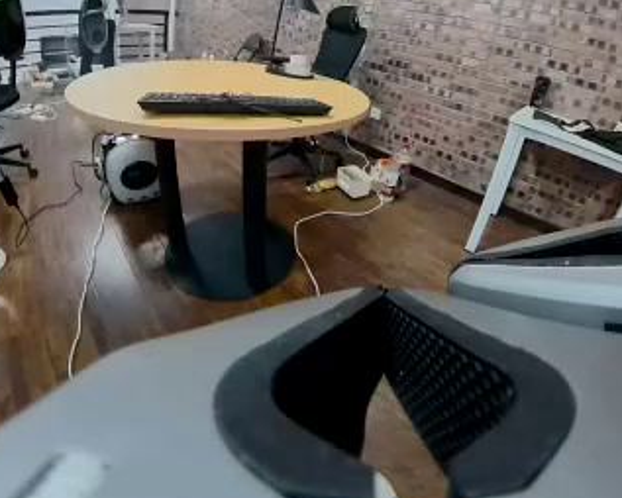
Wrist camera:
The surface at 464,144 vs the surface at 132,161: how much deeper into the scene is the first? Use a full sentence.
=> The distance from the camera to the surface at 464,144 exceeds that to the surface at 132,161 by 38 centimetres.
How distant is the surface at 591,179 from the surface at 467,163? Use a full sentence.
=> The estimated distance from the surface at 591,179 to the surface at 467,163 is 83 centimetres.
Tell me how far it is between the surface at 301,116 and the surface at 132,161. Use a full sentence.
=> A string stretched from the surface at 301,116 to the surface at 132,161 would measure 110 centimetres.
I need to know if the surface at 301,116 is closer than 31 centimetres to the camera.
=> No
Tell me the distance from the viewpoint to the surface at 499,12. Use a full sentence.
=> Looking through the camera, the surface at 499,12 is about 114 centimetres away.
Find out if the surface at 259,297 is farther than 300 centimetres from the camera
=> No
